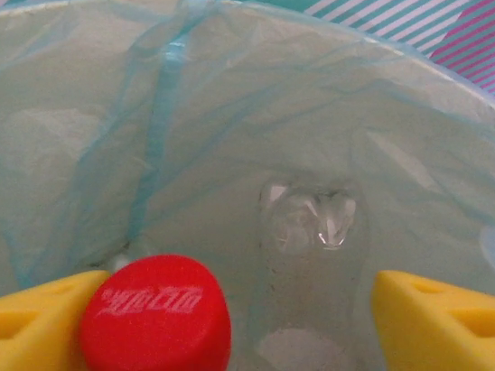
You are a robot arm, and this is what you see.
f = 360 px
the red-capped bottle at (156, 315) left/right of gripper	left
